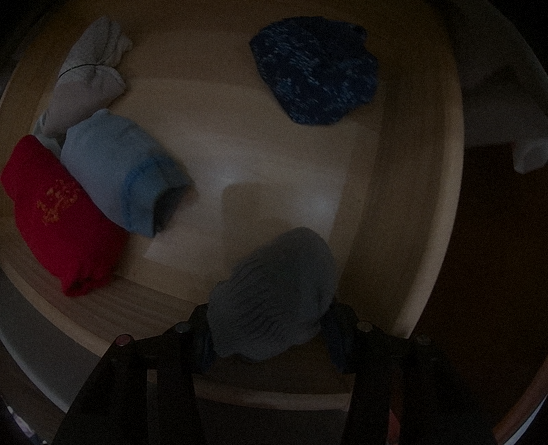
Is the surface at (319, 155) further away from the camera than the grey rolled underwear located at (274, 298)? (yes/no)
yes
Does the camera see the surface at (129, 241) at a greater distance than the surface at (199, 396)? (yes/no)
yes
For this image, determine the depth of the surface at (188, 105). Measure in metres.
0.105 m
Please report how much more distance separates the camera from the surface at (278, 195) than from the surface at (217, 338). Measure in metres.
0.046 m
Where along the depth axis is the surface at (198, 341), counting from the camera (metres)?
0.072 m
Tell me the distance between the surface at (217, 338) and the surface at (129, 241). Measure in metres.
0.096 m
